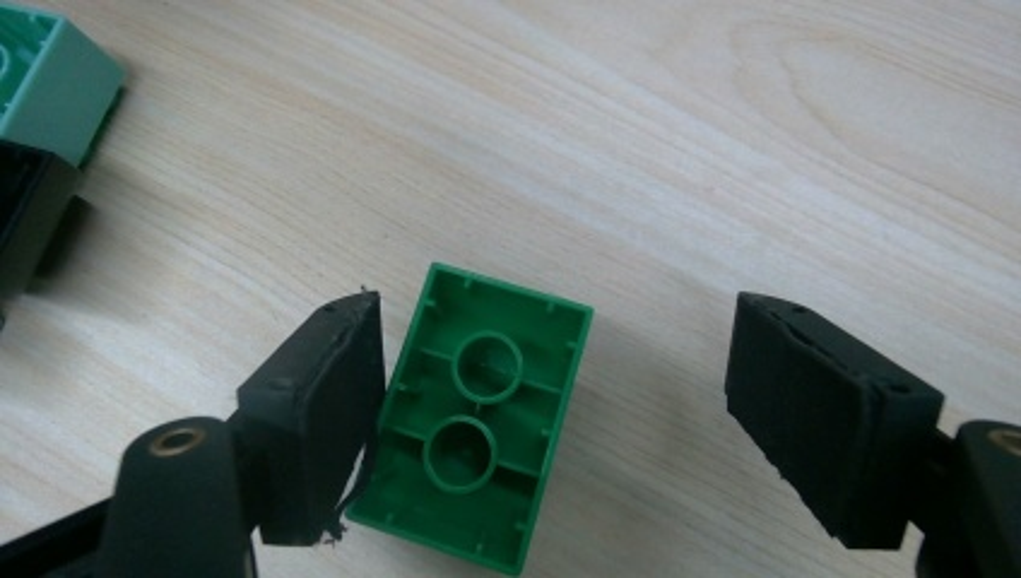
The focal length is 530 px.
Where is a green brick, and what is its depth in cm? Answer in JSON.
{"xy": [494, 343], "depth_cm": 8.3}
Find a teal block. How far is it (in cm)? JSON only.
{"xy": [61, 78], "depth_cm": 12.0}
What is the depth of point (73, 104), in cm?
12.4
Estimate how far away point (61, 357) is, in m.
0.12
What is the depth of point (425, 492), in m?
0.08
